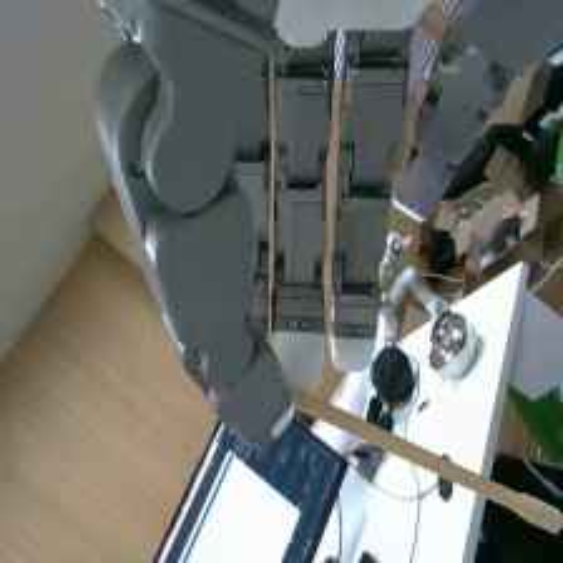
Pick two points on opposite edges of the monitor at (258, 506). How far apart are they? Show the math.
Physical span: about 32.2 cm
Edges: (195, 477), (321, 535)
Span in pixels = sqrt((321 - 195)^2 + (535 - 477)^2) = 139 px
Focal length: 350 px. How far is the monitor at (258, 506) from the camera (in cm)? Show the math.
Depth = focal length * physical span / span in pixels = 350 * 32.2 / 139 = 81.1 cm
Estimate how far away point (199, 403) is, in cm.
247.0
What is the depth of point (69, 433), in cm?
225.2
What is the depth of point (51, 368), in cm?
233.4
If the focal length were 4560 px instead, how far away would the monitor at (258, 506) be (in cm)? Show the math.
Depth = focal length * physical span / span in pixels = 4560 * 32.2 / 139 = 1056.3 cm
